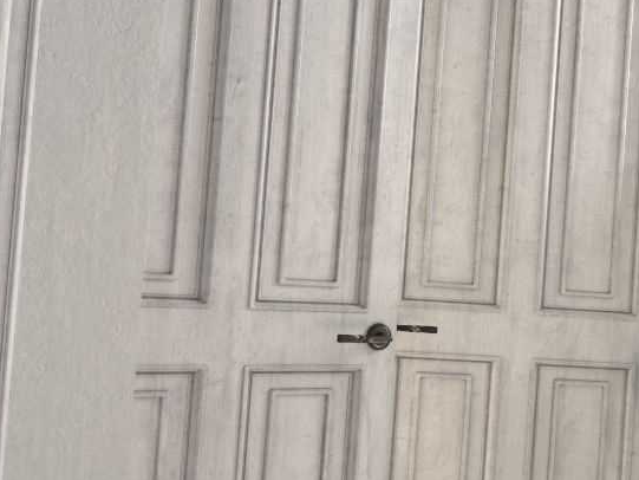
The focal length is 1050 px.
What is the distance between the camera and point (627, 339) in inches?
142

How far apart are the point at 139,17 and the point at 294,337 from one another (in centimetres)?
97

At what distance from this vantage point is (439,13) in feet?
11.7

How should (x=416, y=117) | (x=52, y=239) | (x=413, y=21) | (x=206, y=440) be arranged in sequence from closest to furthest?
(x=52, y=239) < (x=206, y=440) < (x=413, y=21) < (x=416, y=117)

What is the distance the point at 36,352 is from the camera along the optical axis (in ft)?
8.76

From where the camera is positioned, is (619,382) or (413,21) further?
(619,382)

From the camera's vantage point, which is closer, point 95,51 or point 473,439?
point 95,51

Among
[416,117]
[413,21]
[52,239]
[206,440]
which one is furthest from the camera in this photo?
[416,117]

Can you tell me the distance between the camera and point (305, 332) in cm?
301

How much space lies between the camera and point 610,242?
3618mm

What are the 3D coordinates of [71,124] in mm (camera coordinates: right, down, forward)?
(-616, -289, 2686)

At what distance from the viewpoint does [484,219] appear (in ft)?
11.8

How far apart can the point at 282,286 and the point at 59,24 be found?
0.92 meters

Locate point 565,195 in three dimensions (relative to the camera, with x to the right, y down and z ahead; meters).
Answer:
(0.86, -0.15, 3.61)

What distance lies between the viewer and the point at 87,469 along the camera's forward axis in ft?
8.97

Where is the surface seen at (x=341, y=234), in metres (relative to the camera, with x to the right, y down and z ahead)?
(0.07, -0.02, 3.07)

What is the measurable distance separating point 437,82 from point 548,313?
889mm

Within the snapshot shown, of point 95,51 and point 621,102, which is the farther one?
point 621,102

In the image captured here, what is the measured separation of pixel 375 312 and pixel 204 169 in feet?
2.18

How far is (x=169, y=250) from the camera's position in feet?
9.35

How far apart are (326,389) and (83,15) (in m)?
1.23

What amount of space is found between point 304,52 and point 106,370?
1031mm

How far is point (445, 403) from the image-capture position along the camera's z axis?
3.59 metres
